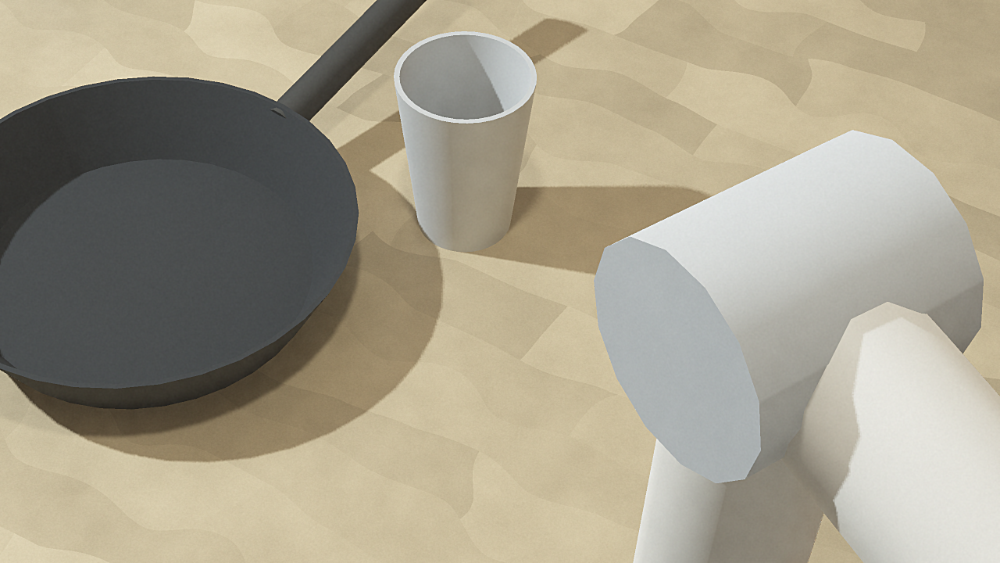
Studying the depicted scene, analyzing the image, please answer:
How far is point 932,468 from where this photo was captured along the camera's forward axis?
0.442 m

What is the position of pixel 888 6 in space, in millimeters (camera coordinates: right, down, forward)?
(258, -182, 1178)

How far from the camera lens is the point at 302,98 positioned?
1032 millimetres

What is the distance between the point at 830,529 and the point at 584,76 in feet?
1.198

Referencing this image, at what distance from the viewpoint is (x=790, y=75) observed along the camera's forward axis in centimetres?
112.7

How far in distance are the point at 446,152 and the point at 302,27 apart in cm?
24.5

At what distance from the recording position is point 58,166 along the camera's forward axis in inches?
40.82

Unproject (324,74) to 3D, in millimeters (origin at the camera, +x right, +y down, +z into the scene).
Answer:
(-103, -121, 1041)

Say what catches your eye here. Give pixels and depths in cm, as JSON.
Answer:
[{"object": "pan", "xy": [173, 227], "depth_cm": 101.5}]

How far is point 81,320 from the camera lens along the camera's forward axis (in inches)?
37.96

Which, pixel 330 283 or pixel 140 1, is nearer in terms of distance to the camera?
pixel 330 283

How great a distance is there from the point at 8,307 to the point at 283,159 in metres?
0.177

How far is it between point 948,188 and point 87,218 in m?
0.504

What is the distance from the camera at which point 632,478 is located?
90.3cm

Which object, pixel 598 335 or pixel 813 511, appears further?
pixel 598 335

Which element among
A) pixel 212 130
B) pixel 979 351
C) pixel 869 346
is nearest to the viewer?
pixel 869 346

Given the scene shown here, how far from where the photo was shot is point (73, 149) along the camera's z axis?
40.93 inches

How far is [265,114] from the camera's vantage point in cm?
103.3
